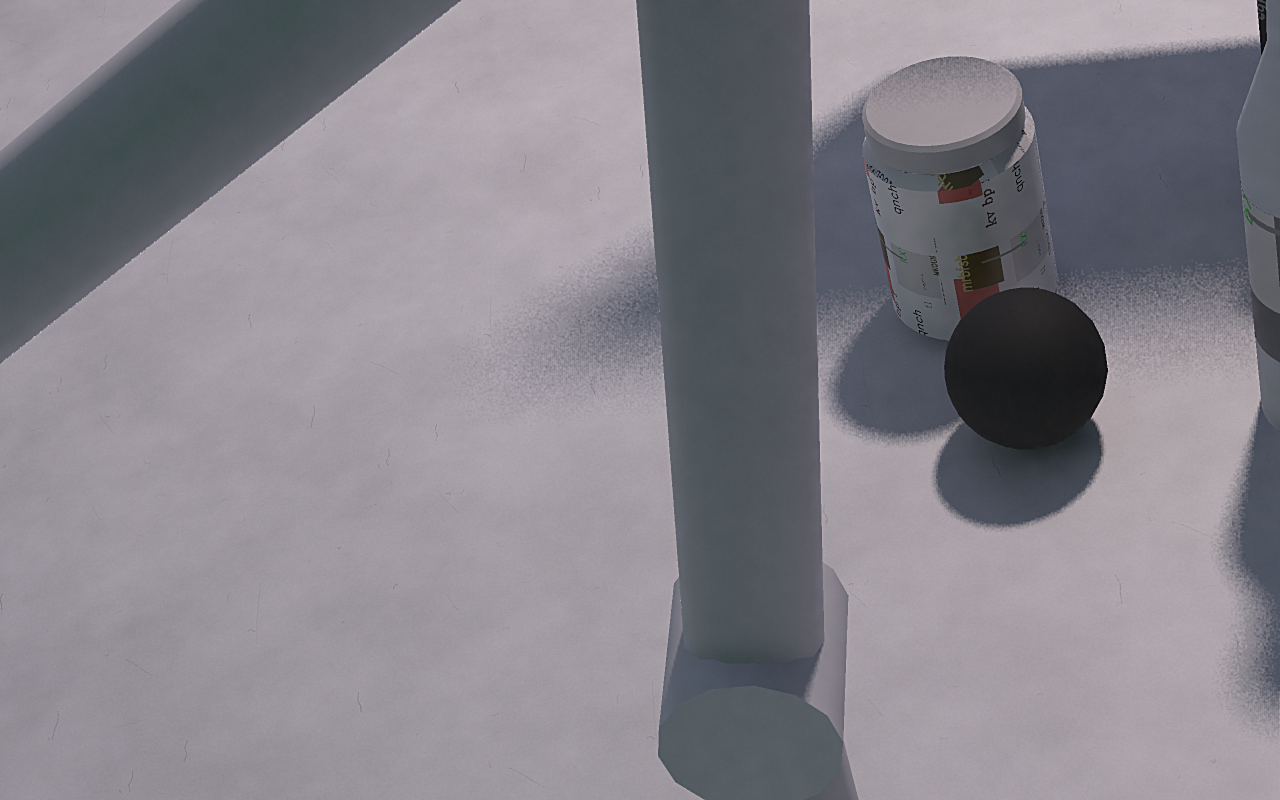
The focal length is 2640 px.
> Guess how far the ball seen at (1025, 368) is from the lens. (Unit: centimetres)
105.5 cm
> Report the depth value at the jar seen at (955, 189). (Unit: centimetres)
109.8 cm
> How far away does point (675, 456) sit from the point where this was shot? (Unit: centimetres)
74.4 cm
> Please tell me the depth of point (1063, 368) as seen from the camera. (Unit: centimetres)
105.6 cm
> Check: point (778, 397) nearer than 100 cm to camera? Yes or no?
Yes
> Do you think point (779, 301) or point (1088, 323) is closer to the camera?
Point (779, 301)
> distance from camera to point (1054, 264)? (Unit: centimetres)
116.1 cm
